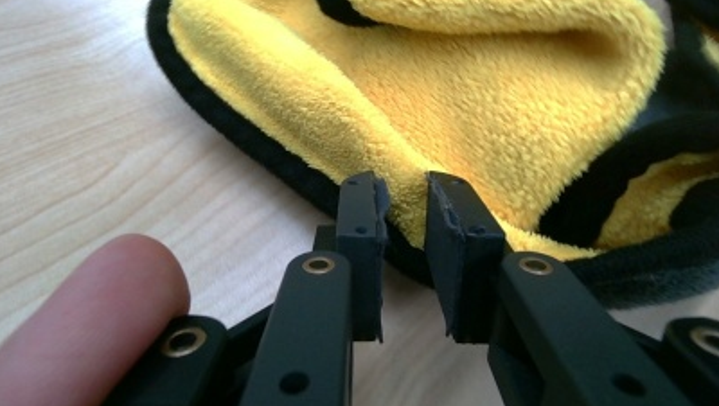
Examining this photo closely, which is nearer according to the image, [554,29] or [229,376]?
[229,376]

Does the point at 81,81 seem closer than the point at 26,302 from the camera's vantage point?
No

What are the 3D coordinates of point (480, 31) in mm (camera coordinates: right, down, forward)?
(34, -48, 108)

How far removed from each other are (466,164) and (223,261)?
0.079 m

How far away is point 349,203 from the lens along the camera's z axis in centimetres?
8.4

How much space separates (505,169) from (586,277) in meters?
0.033

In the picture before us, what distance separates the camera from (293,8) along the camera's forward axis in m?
0.134

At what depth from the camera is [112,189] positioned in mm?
130

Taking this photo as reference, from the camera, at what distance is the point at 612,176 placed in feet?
0.332

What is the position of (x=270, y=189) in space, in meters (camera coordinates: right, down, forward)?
(-0.031, -0.005, 0.135)

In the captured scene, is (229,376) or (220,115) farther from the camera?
(220,115)

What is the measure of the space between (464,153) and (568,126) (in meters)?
0.029

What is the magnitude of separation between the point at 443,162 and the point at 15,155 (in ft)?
0.470

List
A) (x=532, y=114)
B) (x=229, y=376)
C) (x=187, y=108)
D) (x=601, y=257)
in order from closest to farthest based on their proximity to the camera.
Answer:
1. (x=229, y=376)
2. (x=601, y=257)
3. (x=532, y=114)
4. (x=187, y=108)

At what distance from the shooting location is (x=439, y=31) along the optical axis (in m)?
0.112

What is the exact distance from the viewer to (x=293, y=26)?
0.441 ft

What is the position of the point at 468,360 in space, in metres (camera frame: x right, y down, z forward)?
(0.032, 0.046, 0.115)

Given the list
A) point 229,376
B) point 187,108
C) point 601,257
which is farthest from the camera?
point 187,108

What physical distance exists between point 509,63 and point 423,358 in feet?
0.288

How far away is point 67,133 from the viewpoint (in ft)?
0.455

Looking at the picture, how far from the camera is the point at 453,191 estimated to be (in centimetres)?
8.8

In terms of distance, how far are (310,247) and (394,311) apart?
0.110 ft

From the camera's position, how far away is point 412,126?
11.5 cm
